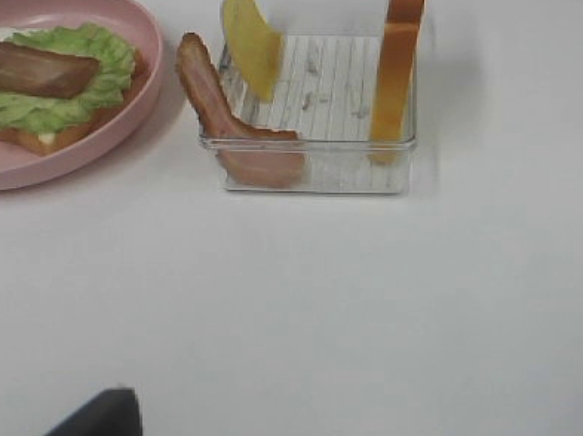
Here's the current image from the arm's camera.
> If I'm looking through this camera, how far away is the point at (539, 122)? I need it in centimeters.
50.5 centimeters.
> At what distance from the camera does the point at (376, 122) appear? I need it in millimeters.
459 millimeters.
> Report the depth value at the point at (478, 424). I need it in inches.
14.4 inches.
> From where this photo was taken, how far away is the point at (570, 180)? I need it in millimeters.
467 millimeters.
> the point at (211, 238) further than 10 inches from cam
Yes.
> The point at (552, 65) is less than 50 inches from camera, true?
Yes.
